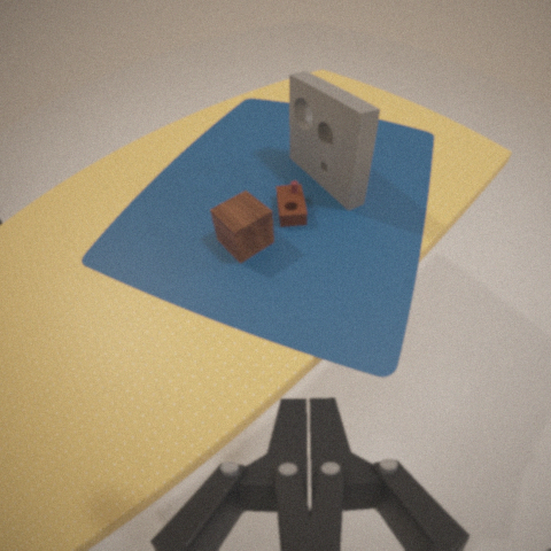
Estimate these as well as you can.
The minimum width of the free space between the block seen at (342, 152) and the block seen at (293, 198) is 3.7cm.
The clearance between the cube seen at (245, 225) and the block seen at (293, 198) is 2.2cm.
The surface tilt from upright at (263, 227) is 0 degrees.
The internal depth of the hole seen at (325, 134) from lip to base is 1.3cm.
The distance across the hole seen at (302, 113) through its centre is 4.9cm.
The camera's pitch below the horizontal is 53 degrees.
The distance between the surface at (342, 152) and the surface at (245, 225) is 15.7cm.
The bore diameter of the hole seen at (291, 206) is 1.7cm.
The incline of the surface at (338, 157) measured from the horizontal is 90 degrees.
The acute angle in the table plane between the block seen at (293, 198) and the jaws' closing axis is 83 degrees.
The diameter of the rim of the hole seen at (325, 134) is 3.5cm.
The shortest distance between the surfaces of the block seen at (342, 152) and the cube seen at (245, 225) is 11.5cm.
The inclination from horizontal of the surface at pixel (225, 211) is 0 degrees.
